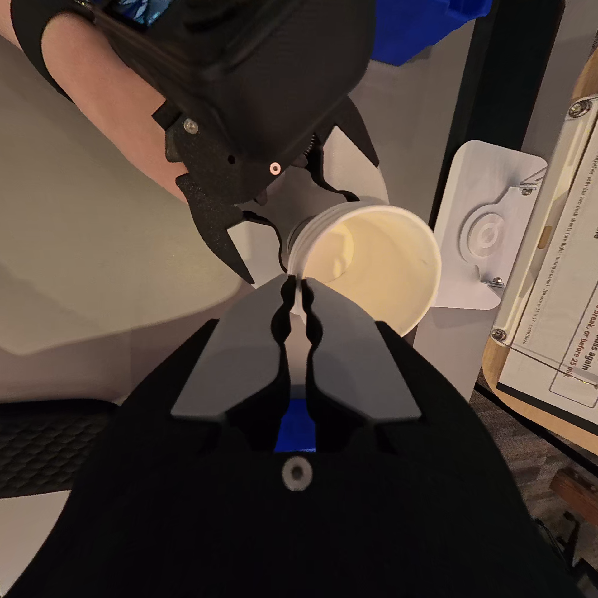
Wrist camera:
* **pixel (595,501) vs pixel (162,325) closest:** pixel (162,325)
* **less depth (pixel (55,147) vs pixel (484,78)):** pixel (55,147)
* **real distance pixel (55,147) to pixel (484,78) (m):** 0.477
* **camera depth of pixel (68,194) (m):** 0.249
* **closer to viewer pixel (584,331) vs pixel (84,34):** pixel (84,34)
